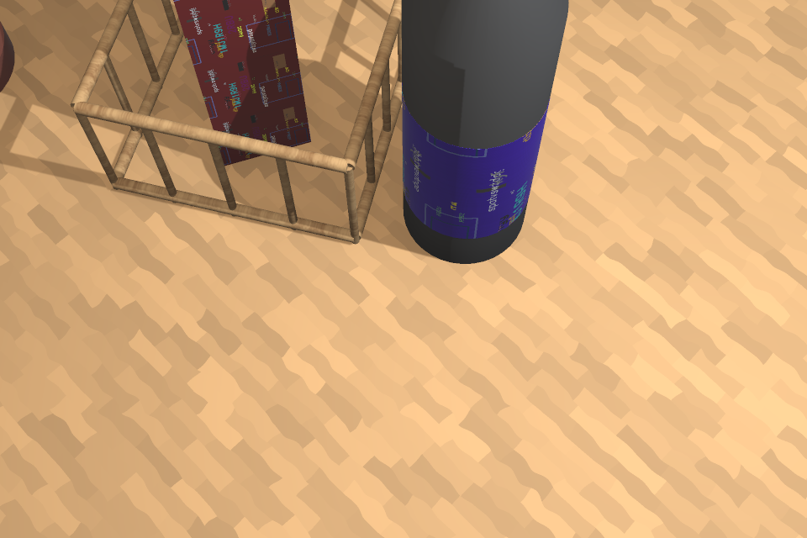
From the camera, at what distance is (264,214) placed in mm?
753

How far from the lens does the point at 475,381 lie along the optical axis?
711 mm

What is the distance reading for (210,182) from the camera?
0.78 m

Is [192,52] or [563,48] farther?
[563,48]

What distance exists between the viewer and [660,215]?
763mm

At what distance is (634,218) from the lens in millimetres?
762

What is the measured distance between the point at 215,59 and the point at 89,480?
0.28 meters

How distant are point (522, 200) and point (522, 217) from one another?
1.44 inches

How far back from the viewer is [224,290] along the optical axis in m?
0.74

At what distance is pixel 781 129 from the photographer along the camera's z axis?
79.4 centimetres

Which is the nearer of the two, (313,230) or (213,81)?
(213,81)

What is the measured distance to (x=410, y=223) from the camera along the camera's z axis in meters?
0.74

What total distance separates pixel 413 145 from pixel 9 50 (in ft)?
1.20

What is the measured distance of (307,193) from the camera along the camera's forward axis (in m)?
0.77

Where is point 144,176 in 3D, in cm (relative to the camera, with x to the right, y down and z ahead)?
(-19.1, -6.8, 77.9)

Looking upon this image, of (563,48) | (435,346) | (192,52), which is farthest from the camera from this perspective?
(563,48)

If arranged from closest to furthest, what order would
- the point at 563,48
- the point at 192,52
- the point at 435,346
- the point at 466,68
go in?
the point at 466,68 → the point at 192,52 → the point at 435,346 → the point at 563,48

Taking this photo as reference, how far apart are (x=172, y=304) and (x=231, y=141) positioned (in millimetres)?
136

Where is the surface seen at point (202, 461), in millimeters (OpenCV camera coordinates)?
(-131, 126, 689)

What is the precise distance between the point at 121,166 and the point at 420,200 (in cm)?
23.3

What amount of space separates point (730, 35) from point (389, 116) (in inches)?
11.17

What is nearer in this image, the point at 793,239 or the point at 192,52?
the point at 192,52

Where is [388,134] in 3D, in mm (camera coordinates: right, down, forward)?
(-11, -100, 782)
